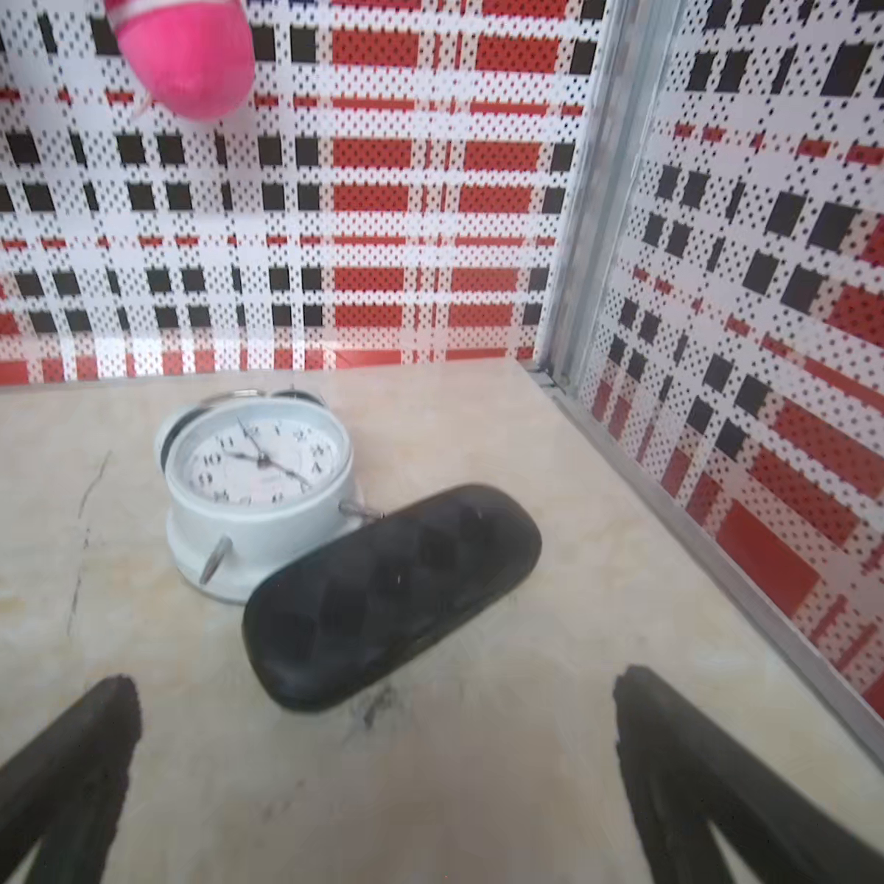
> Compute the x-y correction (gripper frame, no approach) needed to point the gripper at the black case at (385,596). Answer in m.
It's 0.006 m right and 0.078 m down.
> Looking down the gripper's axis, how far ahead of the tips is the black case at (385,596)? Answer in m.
0.113 m from the fingertips.
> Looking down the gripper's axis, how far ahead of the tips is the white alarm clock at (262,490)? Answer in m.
0.160 m from the fingertips.
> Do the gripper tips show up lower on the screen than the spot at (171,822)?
No.
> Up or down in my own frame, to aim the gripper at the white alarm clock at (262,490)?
Move the gripper down.
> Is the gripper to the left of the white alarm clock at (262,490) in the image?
no
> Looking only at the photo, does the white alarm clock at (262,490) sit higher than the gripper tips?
Yes.
